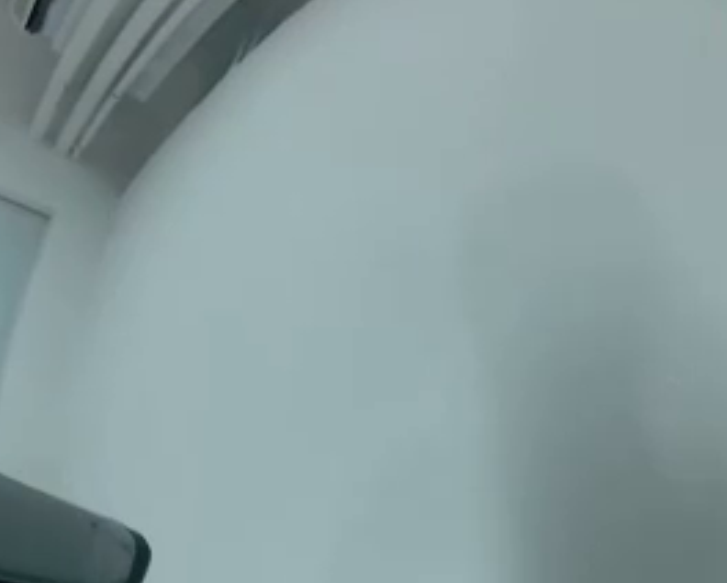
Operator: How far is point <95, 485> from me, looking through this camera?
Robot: roughly 99.3 centimeters
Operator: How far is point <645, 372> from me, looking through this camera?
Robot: roughly 29.1 centimeters
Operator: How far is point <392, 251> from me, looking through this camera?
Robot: roughly 54.9 centimeters
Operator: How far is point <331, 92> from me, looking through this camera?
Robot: roughly 88.8 centimeters
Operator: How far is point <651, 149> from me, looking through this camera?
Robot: roughly 37.8 centimeters
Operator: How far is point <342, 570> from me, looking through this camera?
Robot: roughly 38.0 centimeters
